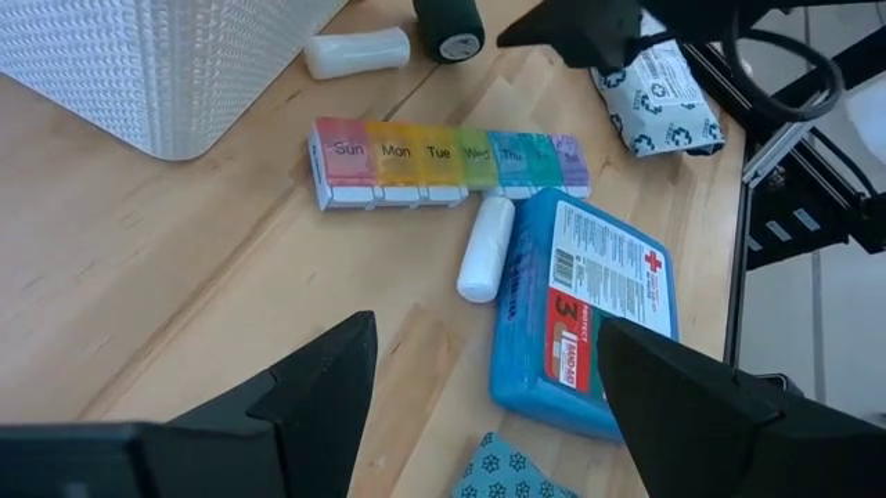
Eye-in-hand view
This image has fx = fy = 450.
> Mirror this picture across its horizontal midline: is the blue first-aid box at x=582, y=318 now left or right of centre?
Right
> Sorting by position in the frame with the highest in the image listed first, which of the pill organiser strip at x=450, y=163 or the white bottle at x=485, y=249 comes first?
The pill organiser strip
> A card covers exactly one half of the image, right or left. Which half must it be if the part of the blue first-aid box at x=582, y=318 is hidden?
Right
